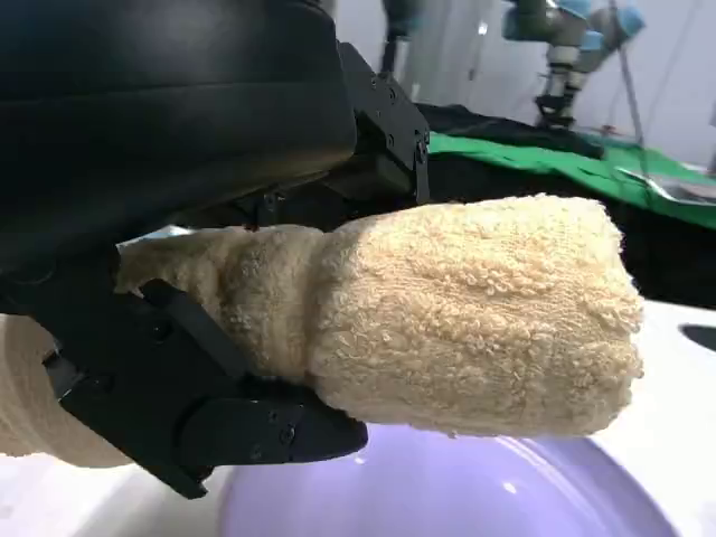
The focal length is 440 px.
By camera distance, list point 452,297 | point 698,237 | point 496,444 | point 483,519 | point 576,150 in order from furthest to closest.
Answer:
1. point 576,150
2. point 698,237
3. point 496,444
4. point 483,519
5. point 452,297

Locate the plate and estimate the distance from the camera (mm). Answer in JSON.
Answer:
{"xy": [448, 492], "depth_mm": 218}

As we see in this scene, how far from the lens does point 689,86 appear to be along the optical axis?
57.06 inches

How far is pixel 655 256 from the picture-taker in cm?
70.5

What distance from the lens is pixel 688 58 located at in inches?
56.38

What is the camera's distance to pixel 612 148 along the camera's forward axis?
1.192 m

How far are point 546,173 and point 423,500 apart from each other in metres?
0.618

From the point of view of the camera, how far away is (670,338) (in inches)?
16.85

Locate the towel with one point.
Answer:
[470,314]

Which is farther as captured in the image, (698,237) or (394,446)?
(698,237)

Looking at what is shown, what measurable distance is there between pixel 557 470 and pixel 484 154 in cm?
57.4

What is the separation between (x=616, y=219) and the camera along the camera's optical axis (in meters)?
0.698

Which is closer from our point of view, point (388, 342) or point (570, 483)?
point (388, 342)

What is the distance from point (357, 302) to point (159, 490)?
17.8 cm

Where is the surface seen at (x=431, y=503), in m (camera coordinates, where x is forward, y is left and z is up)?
(0.211, -0.032, -0.113)

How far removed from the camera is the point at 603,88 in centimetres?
152.8

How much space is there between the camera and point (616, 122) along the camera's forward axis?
61.18 inches

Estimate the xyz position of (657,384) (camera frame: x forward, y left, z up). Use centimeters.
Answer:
(34.8, -23.4, -9.1)

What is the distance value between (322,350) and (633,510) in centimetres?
20.4
